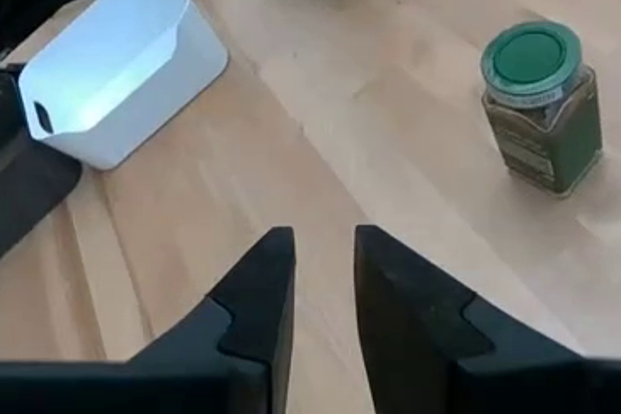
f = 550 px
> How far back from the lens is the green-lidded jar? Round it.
25 cm
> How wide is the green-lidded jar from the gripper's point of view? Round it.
5 cm
